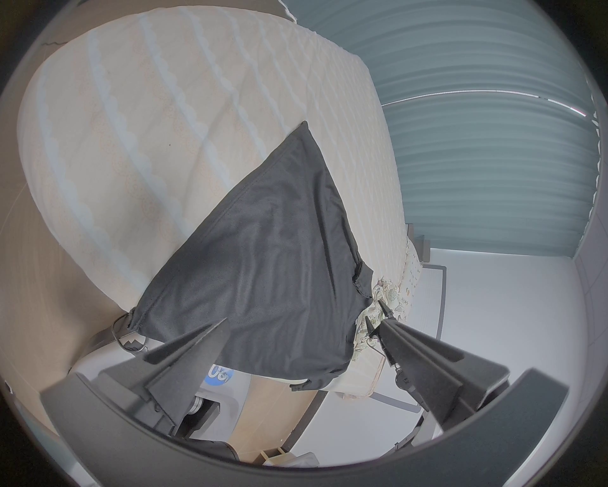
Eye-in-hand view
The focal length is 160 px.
Tell me the distance between the camera and the point at (326, 122). (in mm) No need to be exact. 344 millimeters.
distance from camera to the point at (175, 218)? (in mm) No need to be exact. 145 millimeters.
Camera-to-point at (383, 231) range? (in mm) No need to be exact. 758 millimeters.
